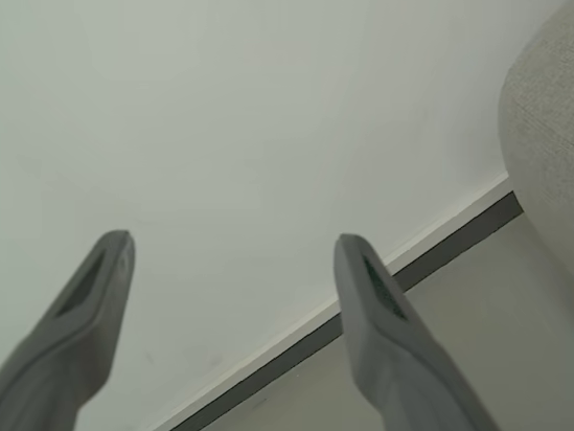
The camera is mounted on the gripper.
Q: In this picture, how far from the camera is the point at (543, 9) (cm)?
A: approx. 61.0cm
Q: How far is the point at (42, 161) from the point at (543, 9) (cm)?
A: approx. 64.1cm
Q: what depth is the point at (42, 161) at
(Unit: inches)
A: approx. 25.4in
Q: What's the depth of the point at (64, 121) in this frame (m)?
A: approx. 0.620m
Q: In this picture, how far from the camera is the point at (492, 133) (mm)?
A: approx. 684mm
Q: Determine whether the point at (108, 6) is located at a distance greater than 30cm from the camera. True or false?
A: true
